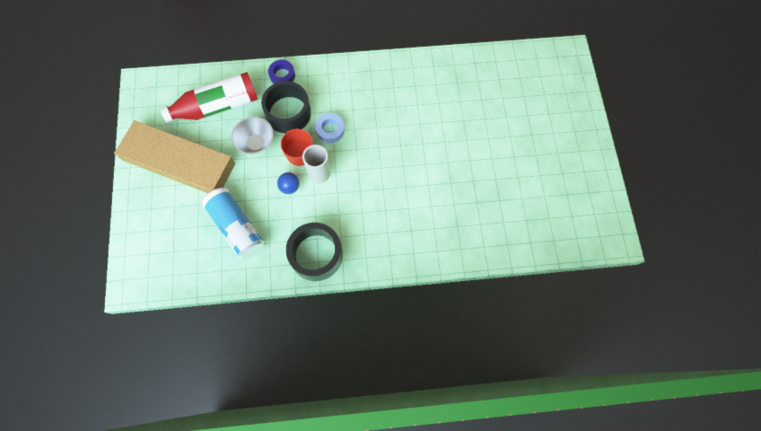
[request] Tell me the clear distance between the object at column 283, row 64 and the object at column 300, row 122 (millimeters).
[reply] 18 millimetres
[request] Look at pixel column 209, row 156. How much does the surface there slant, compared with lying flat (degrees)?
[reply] 0°
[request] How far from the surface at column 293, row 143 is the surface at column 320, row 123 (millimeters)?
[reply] 67 millimetres
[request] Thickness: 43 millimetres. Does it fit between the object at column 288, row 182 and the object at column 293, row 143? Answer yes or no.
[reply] No
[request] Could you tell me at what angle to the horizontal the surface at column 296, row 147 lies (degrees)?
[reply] 1°
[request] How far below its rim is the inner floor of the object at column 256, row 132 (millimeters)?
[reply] 30 millimetres
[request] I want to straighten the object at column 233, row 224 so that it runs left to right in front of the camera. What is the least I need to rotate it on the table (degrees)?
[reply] 53°
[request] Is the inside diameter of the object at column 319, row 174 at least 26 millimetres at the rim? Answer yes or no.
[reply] Yes
